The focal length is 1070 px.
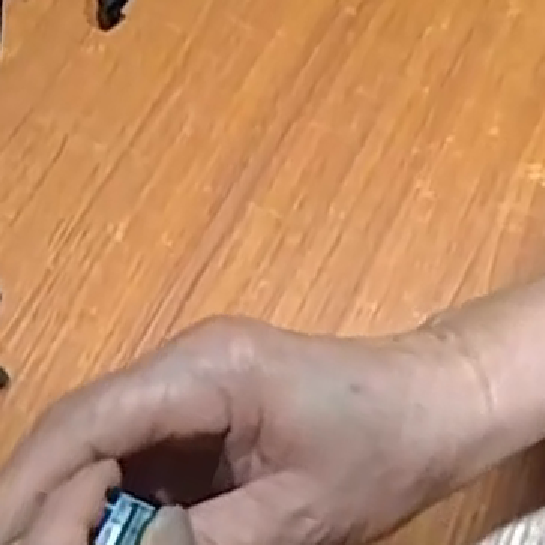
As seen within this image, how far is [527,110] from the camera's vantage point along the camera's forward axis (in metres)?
0.447

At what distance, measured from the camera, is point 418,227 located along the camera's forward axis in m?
0.422

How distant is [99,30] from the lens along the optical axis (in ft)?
1.571

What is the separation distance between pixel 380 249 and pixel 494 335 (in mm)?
108

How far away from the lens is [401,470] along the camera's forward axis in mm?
296

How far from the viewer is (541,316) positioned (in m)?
0.318

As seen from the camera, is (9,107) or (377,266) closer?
(377,266)

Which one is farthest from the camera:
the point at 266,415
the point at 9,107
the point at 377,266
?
the point at 9,107

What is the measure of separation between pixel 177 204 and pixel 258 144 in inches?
1.68

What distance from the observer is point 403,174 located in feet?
1.426

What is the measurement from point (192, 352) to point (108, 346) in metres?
0.132

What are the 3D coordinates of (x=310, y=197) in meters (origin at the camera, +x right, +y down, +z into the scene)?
(0.015, -0.031, 0.432)

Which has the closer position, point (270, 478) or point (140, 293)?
point (270, 478)

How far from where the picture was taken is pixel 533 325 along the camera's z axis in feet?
1.038

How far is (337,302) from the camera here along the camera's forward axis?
41.3 centimetres

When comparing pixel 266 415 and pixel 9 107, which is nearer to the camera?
pixel 266 415

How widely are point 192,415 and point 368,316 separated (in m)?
0.142

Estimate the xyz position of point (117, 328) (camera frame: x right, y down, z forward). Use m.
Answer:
(-0.061, 0.022, 0.415)

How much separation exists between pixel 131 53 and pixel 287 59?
0.071 meters

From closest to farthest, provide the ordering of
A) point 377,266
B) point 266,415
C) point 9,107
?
point 266,415
point 377,266
point 9,107

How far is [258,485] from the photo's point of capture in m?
0.293

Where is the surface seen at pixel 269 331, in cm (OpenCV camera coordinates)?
(-0.1, 1.6, 29.4)

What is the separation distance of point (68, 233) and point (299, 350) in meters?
0.171
